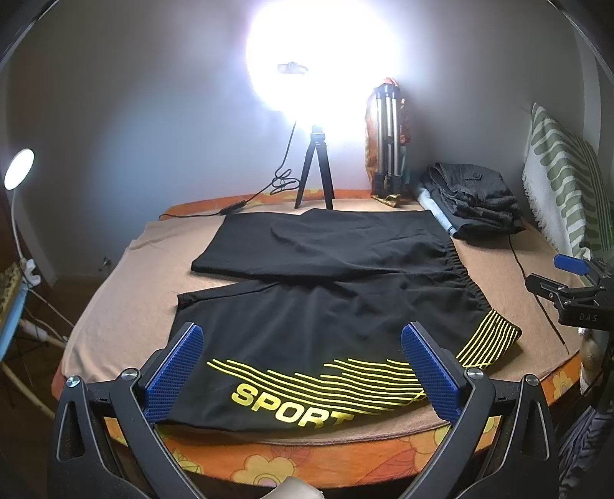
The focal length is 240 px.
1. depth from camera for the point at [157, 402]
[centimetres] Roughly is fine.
6 cm
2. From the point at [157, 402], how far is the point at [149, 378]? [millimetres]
10 mm
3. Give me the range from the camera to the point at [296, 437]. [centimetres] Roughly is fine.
17 cm
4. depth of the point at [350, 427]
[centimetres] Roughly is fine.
17 cm
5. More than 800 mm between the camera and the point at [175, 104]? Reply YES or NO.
NO
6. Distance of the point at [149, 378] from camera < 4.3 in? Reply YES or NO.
YES
